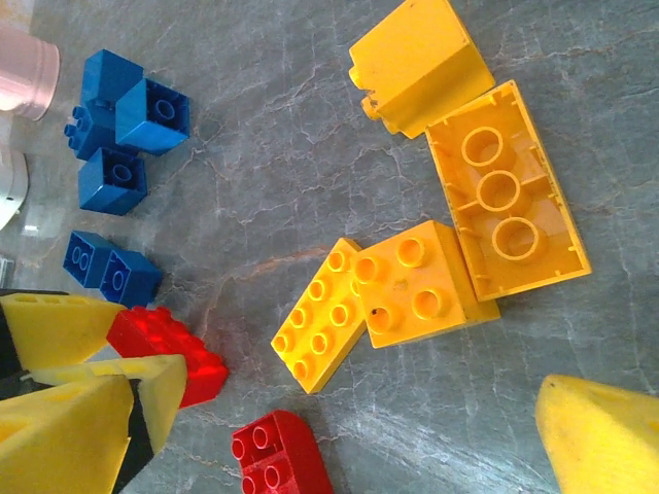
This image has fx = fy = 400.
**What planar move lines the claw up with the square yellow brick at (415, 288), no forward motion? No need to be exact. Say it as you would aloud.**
right: twenty-four millimetres; up: eight millimetres

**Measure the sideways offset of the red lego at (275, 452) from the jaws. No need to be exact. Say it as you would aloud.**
left: twenty-six millimetres

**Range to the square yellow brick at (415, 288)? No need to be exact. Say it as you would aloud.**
one hundred twenty millimetres

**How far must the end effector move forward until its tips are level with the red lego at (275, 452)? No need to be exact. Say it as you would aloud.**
forty-nine millimetres

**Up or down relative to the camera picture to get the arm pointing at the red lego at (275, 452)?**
down

